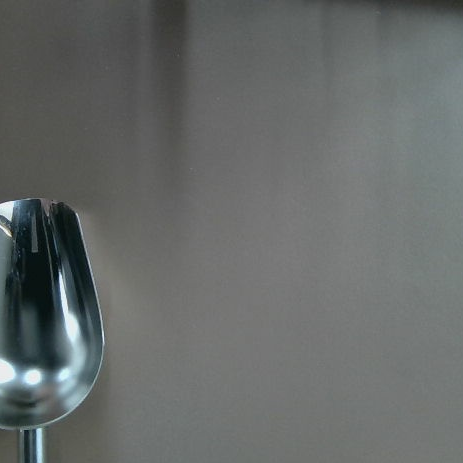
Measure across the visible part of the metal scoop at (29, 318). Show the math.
Actual span ≈ 14.8 cm
Endpoints: (12, 428), (49, 201)
Span in the image = √((49 - 12)² + (428 - 201)²) = 230 px
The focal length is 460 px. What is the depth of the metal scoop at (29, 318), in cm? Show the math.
Depth = focal length · actual span / span in the image = 460 · 14.8 / 230 = 29.6 cm
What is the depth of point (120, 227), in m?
0.33
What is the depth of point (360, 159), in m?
0.34
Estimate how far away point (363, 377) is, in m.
0.35
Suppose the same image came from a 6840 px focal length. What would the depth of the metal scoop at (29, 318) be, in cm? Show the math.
Depth = focal length · actual span / span in the image = 6840 · 14.8 / 230 = 440.1 cm
